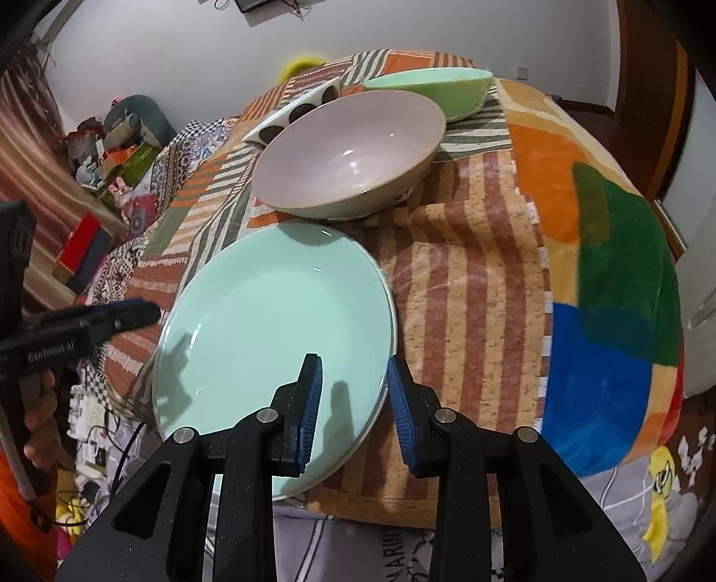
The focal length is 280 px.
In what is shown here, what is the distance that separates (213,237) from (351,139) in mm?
180

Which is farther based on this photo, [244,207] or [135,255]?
[135,255]

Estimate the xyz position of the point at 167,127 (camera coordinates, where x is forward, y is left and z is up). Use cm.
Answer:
(116.7, 111.7, 103.5)

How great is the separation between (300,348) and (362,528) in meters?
0.119

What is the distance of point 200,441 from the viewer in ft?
0.213

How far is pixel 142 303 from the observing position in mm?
159

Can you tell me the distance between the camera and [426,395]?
3.48 inches

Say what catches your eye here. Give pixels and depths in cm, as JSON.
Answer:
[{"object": "pink bowl", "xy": [354, 152], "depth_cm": 23.3}, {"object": "green bowl", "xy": [430, 90], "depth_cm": 18.3}]

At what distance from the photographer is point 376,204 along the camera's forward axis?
0.538ft

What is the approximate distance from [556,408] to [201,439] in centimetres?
17.2

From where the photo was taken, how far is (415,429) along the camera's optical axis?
7.2 cm

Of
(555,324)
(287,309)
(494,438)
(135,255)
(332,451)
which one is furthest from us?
(135,255)

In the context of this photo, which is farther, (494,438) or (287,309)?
(287,309)

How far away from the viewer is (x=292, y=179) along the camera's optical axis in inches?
8.76

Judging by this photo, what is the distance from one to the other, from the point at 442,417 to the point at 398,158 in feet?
0.647

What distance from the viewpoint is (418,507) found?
0.375 ft

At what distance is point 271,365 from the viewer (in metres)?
0.166

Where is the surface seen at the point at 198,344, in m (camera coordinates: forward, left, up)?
(0.196, 0.121, -0.037)
